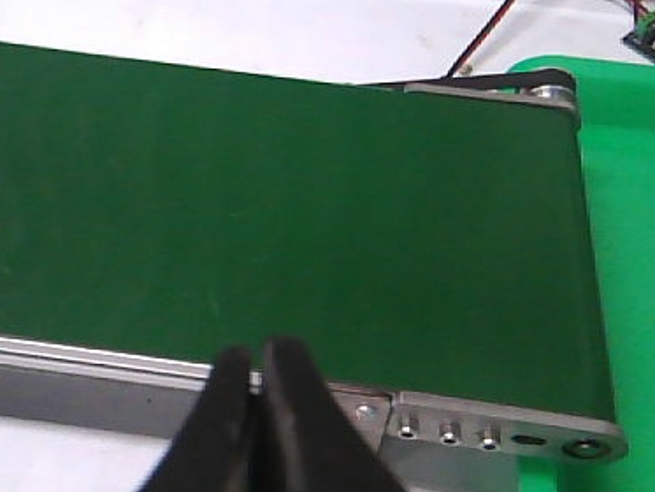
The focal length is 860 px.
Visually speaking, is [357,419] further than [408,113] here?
No

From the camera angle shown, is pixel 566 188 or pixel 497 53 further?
pixel 497 53

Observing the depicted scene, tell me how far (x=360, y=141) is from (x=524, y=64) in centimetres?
15.3

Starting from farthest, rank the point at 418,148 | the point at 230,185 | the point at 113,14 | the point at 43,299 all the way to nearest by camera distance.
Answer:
the point at 113,14
the point at 418,148
the point at 230,185
the point at 43,299

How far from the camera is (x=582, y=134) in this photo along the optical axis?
481 mm

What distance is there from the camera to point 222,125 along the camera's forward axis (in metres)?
0.371

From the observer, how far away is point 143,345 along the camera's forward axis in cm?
30.9

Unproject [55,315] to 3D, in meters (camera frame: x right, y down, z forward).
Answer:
(-0.099, 0.025, 0.310)

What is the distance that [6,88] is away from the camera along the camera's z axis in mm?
368

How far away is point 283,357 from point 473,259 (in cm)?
24.5

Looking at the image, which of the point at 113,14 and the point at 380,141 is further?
the point at 113,14

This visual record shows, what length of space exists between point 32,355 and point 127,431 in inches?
2.68

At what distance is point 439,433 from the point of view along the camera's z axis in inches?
12.39

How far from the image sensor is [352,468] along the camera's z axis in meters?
0.083

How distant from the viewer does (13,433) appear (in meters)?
0.354

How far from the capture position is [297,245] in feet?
1.116

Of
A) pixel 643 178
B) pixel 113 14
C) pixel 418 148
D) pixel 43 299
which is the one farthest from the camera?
pixel 113 14

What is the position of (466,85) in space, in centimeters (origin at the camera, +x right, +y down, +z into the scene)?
(6.5, -7.6, 41.1)

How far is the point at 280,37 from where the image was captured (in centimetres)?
50.4

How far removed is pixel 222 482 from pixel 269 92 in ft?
1.043

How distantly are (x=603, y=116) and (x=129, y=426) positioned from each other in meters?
0.300

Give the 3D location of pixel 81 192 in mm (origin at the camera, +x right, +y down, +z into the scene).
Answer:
(-99, -21, 342)

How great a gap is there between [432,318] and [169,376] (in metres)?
0.099
